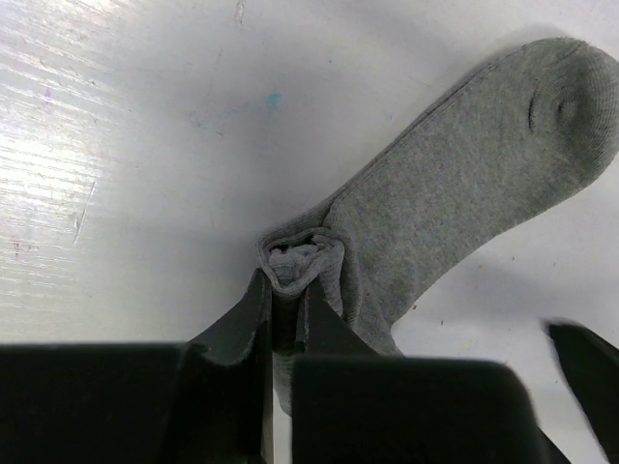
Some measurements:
Prompt: dist point 423,320 to point 84,185, in cm? Digits only.
Response: 17.3

Prompt: Is point 510,148 nearer to the point the photo was taken from than point 423,320? (Y/N)
Response: Y.

Prompt: Less than 5.1 centimetres from the camera: is that where point 84,185 is? (Y/N)
Response: N.

Prompt: From point 513,211, how far is point 175,137, in cm? Digits only.
Response: 16.0

